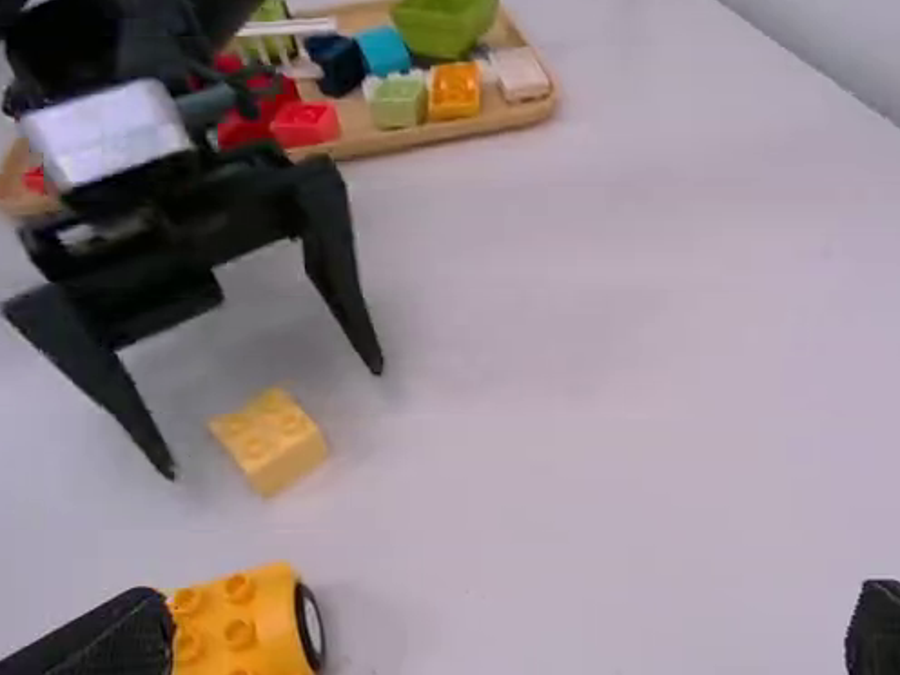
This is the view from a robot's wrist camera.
Input: What does the light green block at pixel column 396, row 98 measure across? (in m) Just the number.
Output: 0.040
Input: Tell me the distance between the light green block at pixel column 396, row 98 and the orange block at pixel column 456, row 93. (in m) Just the number.
Output: 0.040
Input: Where along the depth axis is the orange block at pixel column 456, row 93, counting from the camera? (in m) Just the number.
Output: 0.480
Input: How far is the light green block at pixel column 396, row 98 from me, looking through this camera? (in m) Just the number.
Output: 0.473
